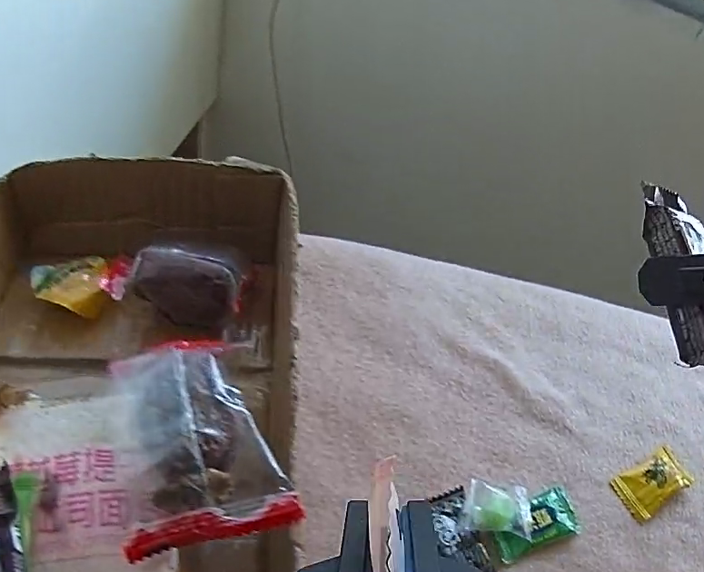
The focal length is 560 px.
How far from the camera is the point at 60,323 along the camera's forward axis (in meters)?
0.26

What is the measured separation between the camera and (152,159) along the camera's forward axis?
0.895 feet

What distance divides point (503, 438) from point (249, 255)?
0.17m

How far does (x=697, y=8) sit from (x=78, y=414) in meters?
0.75

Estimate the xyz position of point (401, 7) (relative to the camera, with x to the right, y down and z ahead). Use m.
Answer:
(0.054, -0.340, 0.616)

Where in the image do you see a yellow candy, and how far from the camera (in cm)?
(651, 486), 24.2 cm

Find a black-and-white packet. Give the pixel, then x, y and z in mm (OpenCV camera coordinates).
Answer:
[454, 534], at (42, 101, 209)

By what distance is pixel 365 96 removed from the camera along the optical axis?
2.279ft

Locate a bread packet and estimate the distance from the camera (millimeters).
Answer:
[91,561], 148 millimeters

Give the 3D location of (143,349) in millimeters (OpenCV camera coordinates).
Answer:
(-102, 28, 257)

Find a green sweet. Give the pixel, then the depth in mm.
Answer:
[495, 508], 213 mm

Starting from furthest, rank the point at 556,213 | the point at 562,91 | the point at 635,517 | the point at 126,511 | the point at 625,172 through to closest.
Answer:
the point at 556,213 → the point at 625,172 → the point at 562,91 → the point at 635,517 → the point at 126,511

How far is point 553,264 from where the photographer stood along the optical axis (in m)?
0.82

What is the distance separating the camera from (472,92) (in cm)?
67.2

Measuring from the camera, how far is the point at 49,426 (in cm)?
17.9

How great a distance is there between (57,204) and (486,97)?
54.7 centimetres

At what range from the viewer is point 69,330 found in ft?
0.85

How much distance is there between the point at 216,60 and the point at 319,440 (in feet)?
1.99

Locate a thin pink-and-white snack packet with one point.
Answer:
[386, 531]

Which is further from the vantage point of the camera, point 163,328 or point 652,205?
point 163,328

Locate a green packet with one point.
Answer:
(540, 525)

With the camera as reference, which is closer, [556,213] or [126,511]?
[126,511]

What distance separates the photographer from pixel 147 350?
257 millimetres
